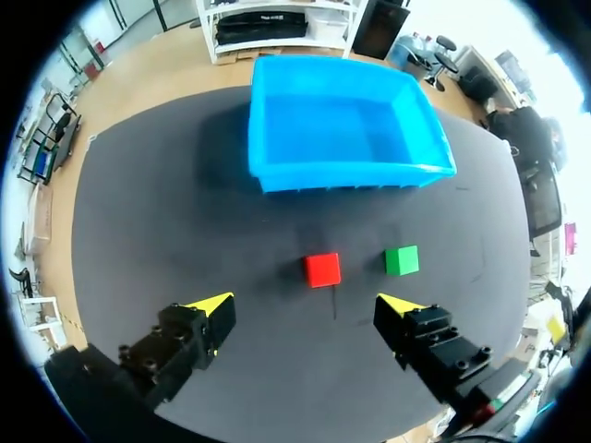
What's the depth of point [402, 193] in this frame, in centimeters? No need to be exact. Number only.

23

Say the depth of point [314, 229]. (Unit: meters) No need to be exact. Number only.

0.22

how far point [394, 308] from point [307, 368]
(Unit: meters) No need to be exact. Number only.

0.18

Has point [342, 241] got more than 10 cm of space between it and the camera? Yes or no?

yes

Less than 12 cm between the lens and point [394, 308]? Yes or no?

yes

